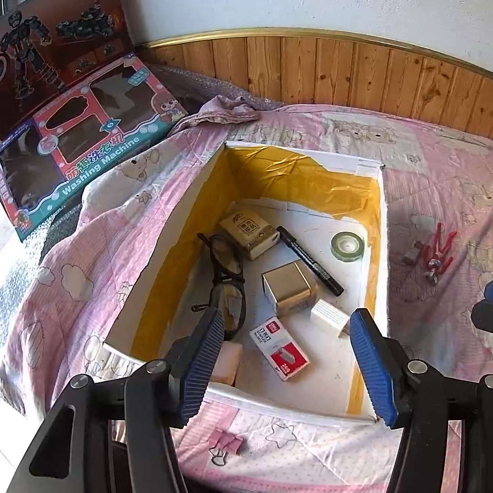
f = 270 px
If air were blown at the tape roll seen at 347,245 from the photo's middle outward, which way would the tape roll seen at 347,245 be pushed, right or left?

right

Would the test x > width / 2 evaluate to true for the small white block seen at 330,317?

yes

Which direction, right or left, should a viewer glance to move from the tan packet seen at 248,229 over to the tape roll seen at 347,245 in this picture?

right

